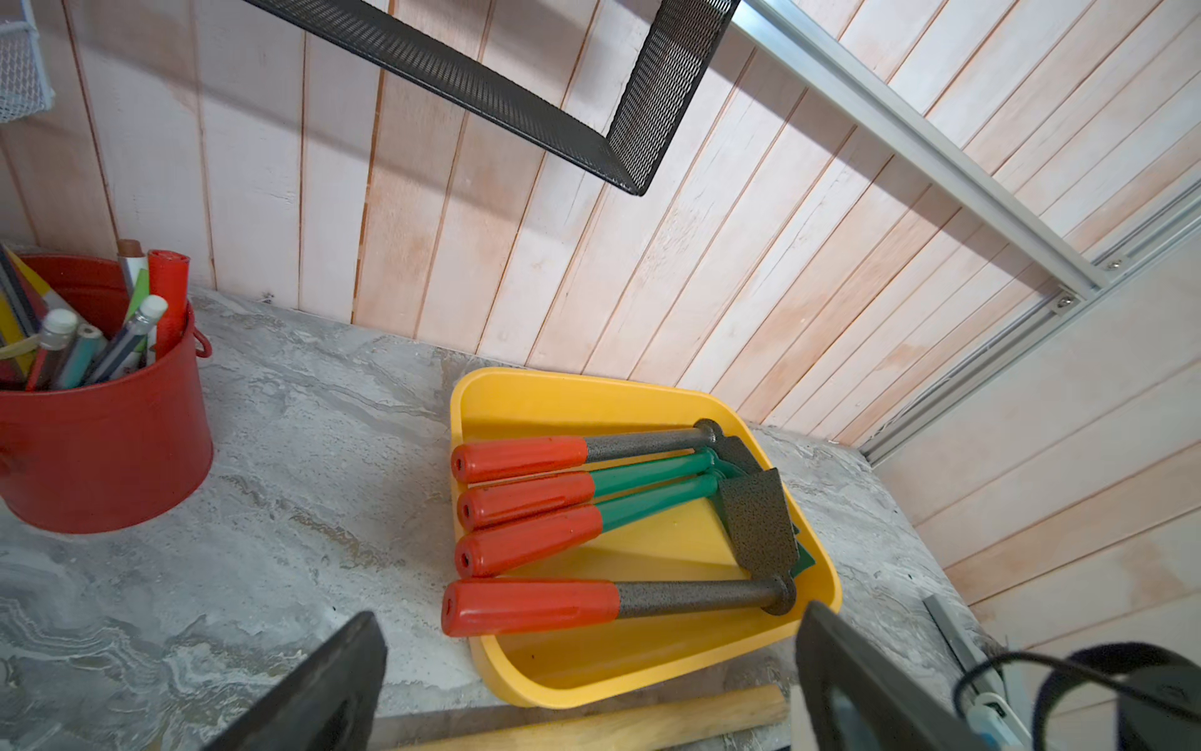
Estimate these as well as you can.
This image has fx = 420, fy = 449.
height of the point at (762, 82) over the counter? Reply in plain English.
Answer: Its height is 34 centimeters.
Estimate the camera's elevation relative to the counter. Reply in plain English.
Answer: It's 32 centimeters up.
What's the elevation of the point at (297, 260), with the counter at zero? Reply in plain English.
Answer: It's 3 centimeters up.
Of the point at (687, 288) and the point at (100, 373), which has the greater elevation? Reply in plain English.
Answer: The point at (687, 288) is higher.
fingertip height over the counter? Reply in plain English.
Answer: The tips are 23 centimeters up.
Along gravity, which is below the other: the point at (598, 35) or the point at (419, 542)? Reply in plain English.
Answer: The point at (419, 542) is lower.
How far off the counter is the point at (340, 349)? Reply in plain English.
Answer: Its height is 0 centimeters.
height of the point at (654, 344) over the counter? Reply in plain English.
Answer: Its height is 6 centimeters.
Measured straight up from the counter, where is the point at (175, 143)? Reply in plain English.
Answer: It's 10 centimeters up.
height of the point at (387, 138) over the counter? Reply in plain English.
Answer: It's 17 centimeters up.
